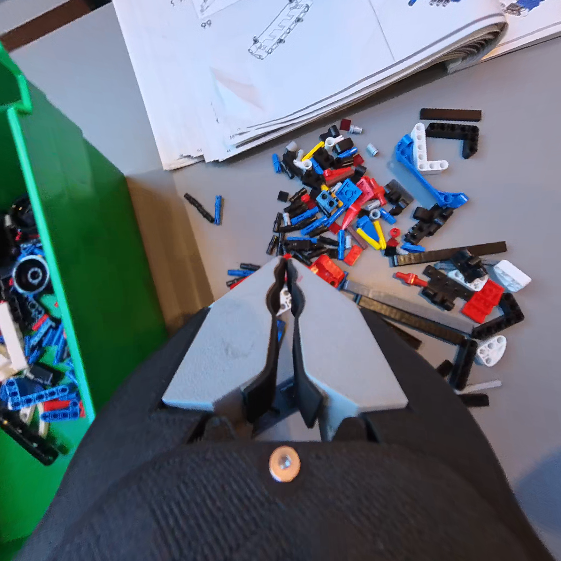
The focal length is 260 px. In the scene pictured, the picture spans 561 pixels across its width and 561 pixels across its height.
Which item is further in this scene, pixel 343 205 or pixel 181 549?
pixel 343 205

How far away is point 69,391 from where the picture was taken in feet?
0.68

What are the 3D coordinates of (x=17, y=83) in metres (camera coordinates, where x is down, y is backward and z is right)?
(-0.104, -0.142, -0.138)

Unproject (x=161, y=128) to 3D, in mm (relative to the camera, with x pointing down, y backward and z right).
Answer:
(-131, -227, -102)

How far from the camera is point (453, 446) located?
0.06 meters

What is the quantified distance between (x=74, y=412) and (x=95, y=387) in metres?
0.13

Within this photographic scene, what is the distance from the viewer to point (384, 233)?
208 mm

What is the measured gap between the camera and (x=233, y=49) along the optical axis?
22.2cm

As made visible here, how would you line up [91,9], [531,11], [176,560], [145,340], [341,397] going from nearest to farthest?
1. [176,560]
2. [341,397]
3. [145,340]
4. [531,11]
5. [91,9]

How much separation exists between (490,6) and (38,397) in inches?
17.15

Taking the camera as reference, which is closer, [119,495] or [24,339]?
[119,495]

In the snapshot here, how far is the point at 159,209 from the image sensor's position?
225 millimetres

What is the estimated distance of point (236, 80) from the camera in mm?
216

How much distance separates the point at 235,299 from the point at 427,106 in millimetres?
236

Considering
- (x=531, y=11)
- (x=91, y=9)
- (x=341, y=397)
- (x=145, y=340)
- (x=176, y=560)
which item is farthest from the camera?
(x=91, y=9)

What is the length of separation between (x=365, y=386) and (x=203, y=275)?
0.580ft

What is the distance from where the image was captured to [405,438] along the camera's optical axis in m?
0.06

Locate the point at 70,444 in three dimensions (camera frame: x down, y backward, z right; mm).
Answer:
(133, -212, -169)

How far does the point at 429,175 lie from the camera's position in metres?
0.21

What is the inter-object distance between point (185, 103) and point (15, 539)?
38.0cm

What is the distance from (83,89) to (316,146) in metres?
0.22

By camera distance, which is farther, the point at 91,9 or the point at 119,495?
the point at 91,9

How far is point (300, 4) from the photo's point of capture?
210mm
